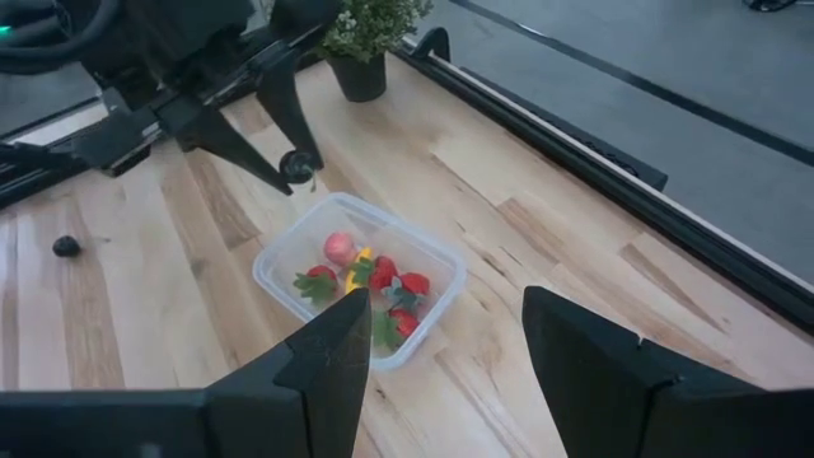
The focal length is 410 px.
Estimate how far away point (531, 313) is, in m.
0.099
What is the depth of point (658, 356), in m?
0.067
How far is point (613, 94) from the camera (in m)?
1.959
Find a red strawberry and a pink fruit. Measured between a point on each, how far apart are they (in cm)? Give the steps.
Red strawberry: at (386, 271), depth ~ 37.9 cm
Pink fruit: at (340, 248), depth ~ 40.6 cm
Offset in the image plane ~ 5.0 cm
Depth offset = 40.6 - 37.9 = 2.7 cm
Distance = sqrt(offset in the image plane**2 + depth offset**2) = sqrt(5.0**2 + 2.7**2) = 5.7 cm
